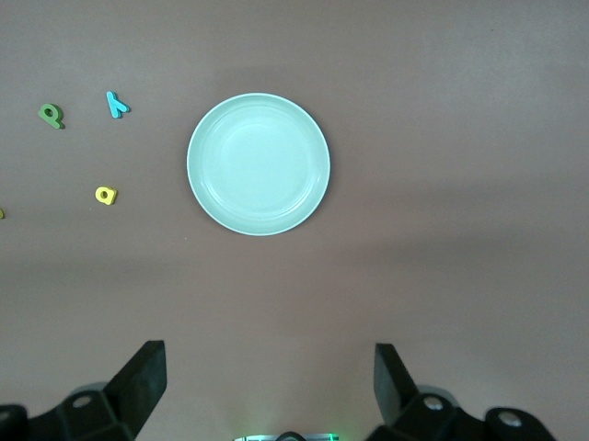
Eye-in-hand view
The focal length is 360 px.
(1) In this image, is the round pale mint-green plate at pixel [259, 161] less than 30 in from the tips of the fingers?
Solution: yes
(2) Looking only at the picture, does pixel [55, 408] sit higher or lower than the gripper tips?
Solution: lower
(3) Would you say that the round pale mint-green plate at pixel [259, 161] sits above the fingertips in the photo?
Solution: yes
